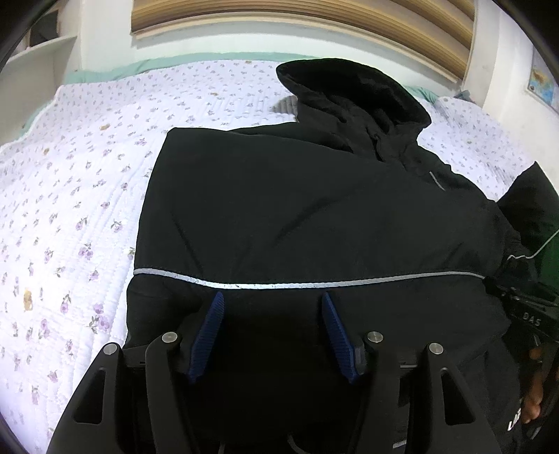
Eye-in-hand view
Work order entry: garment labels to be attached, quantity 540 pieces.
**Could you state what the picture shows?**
The picture shows a large black fabric item with pale piping spread over a white floral covering, with dark gripper fingers in front of it.

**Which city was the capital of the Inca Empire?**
The capital of the Inca Empire was Cusco.

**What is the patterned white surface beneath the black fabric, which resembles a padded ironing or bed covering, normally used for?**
A covering of this kind is normally used to protect or cover the surface beneath it.

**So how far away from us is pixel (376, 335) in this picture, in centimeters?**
7.3

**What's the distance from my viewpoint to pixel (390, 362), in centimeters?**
5.8

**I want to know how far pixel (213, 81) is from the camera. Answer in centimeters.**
40.5

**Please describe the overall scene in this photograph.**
A bulky black fabric item with thin pale piping lies across a white surface patterned with small purple flowers. Dark gripper fingers extend in from the bottom edge, and part of a person's hand is visible at the right. A wooden slatted or ridged band and pale walls appear in the background.

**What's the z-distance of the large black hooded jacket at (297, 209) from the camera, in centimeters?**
14.2

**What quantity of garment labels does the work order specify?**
540 pieces

